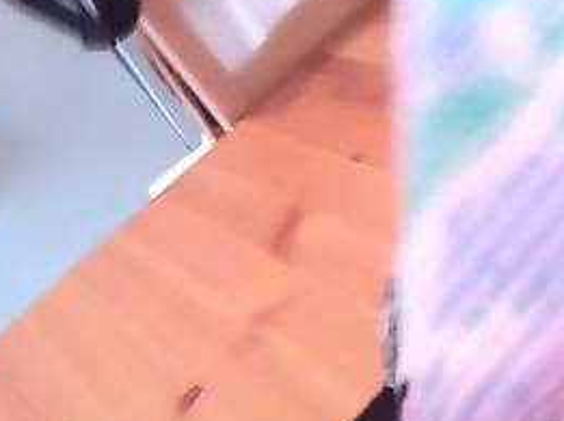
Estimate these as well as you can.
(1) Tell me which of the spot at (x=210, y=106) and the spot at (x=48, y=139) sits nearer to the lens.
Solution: The spot at (x=210, y=106), by the look of it.
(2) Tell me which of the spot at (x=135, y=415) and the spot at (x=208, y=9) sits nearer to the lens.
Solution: The spot at (x=135, y=415), by the look of it.
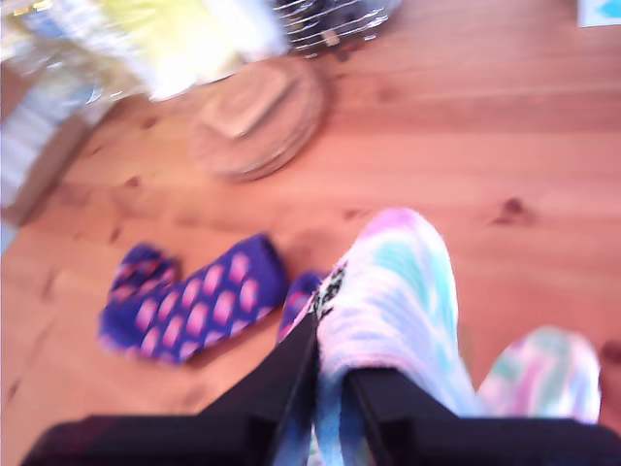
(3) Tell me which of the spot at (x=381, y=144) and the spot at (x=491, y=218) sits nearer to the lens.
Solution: The spot at (x=491, y=218), by the look of it.
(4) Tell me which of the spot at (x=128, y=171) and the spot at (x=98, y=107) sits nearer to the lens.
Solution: The spot at (x=128, y=171), by the look of it.
